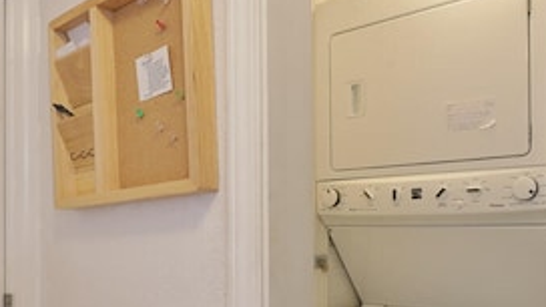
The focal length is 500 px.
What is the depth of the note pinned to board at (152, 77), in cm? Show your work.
Endpoints: (151, 51), (156, 97)
Real span ≈ 8.6 cm
Span in the image = √((156 − 151)² + (97 − 51)²) = 46 px
Distance from the camera = focal length × real span / span in the image = 500 × 8.6 / 46 = 93.5 cm
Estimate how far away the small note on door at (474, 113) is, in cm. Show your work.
Endpoints: (445, 117), (496, 113)
Real span ≈ 16.4 cm
Span in the image = √((496 − 445)² + (117 − 113)²) = 51 px
Distance from the camera = focal length × real span / span in the image = 500 × 16.4 / 51 = 160.8 cm
